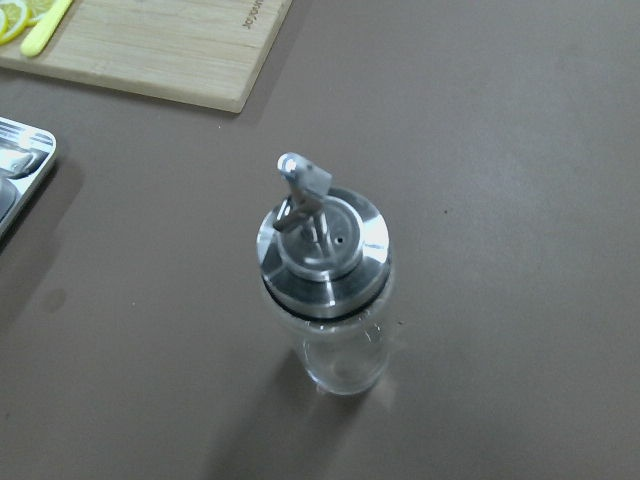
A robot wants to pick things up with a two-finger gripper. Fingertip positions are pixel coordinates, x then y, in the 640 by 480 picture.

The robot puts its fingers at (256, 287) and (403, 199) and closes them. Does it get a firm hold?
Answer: Yes

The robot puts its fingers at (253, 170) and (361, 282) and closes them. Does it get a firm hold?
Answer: Yes

